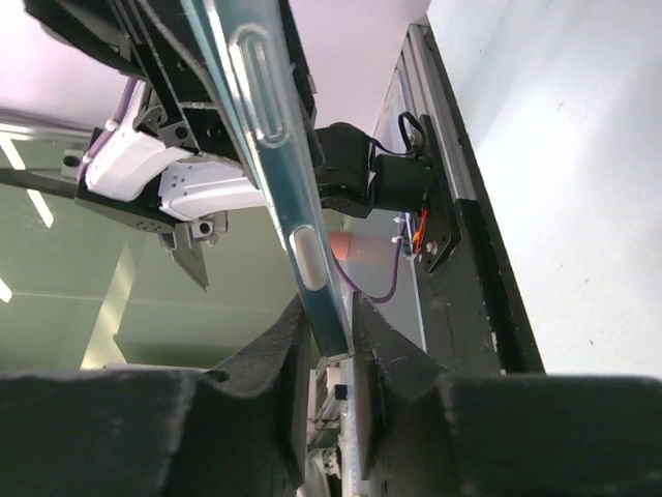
The spot at column 305, row 41 has a depth from the camera of 635 mm.
Compared with the spot at column 530, row 170, the spot at column 0, row 226 is farther from the lens by 1218 mm.
From the viewpoint, the spot at column 217, row 318 is farther than the spot at column 338, row 364 by approximately 881 mm.
Measured from the camera, the spot at column 615, row 300 is 207 mm away.
The depth of the spot at column 630, row 269 is 201 mm.
The spot at column 630, row 269 and the spot at column 338, row 364 sit about 781 mm from each other.
Measured point to point, the spot at column 615, row 300 and the spot at column 217, row 318 are 1757 mm apart.
